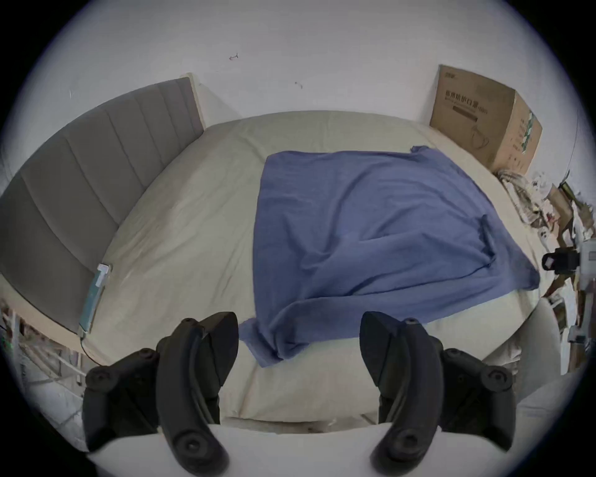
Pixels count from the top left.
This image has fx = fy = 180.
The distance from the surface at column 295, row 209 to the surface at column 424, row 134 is 86 centimeters.
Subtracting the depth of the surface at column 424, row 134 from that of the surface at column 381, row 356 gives -57 centimeters.
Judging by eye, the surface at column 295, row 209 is 31 centimeters from the camera.
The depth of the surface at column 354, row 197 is 32 centimeters.
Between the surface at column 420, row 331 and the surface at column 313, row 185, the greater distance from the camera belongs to the surface at column 313, row 185.
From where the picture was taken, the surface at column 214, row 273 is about 24 centimeters away.
